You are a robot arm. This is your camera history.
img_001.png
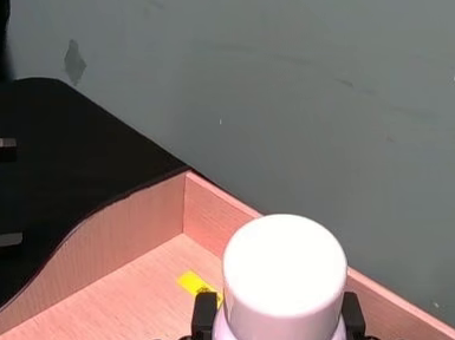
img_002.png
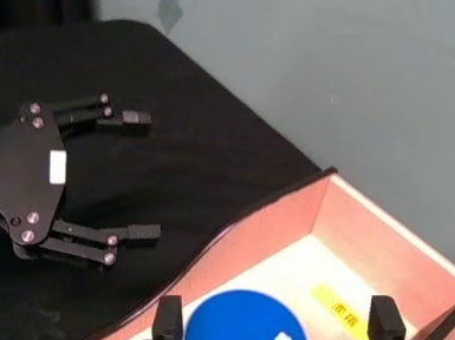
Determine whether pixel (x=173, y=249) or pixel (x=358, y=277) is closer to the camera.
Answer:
pixel (x=358, y=277)
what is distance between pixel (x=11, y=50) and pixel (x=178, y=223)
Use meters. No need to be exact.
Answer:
0.39 m
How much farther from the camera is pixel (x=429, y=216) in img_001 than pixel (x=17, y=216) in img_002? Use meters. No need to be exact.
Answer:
0.13 m
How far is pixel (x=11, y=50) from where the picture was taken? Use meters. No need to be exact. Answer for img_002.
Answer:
0.64 m
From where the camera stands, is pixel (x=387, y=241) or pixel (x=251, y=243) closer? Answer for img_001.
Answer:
pixel (x=251, y=243)
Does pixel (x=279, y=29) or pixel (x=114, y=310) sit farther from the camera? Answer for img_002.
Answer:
pixel (x=279, y=29)
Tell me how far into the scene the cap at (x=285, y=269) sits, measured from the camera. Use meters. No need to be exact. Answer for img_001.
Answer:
0.12 m
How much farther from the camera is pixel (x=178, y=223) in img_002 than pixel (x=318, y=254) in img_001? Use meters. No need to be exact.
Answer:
0.31 m
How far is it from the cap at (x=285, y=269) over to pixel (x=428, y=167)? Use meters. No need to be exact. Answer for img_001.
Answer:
0.29 m
